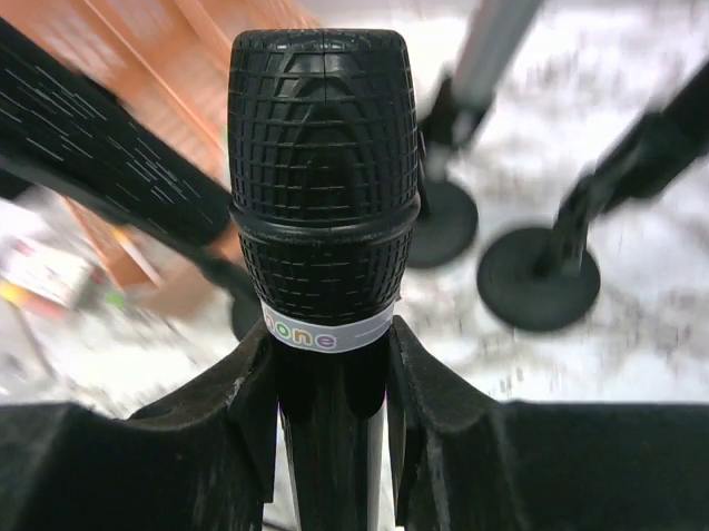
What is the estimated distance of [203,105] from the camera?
0.572m

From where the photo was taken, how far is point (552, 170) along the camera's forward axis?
1.490 ft

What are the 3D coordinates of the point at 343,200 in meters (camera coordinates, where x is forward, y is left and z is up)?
(0.085, 0.002, 0.012)

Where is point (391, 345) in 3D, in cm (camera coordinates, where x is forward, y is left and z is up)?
(11.4, -1.0, -2.1)

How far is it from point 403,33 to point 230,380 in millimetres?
567

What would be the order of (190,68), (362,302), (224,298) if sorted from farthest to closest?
(190,68), (224,298), (362,302)

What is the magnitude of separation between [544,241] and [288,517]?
1.159ft

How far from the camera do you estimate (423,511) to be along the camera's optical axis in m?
0.070

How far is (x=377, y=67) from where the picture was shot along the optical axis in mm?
80

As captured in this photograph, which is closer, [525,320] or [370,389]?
[370,389]

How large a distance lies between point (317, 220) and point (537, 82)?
19.63 inches

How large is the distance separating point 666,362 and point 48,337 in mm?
654

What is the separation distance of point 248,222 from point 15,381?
0.573m

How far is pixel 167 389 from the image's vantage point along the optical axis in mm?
465

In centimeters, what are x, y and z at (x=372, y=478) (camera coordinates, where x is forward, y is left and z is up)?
(14.3, -0.6, -7.1)

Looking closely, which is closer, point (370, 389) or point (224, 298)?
point (370, 389)

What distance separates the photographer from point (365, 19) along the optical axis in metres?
0.572

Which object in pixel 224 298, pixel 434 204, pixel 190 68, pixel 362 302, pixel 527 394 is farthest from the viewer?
pixel 190 68

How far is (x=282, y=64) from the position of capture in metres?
0.077

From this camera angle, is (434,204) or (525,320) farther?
(434,204)

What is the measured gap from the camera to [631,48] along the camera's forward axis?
1.577 feet

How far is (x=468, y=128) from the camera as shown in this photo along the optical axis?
0.304 meters

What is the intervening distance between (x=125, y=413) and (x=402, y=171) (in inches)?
19.26
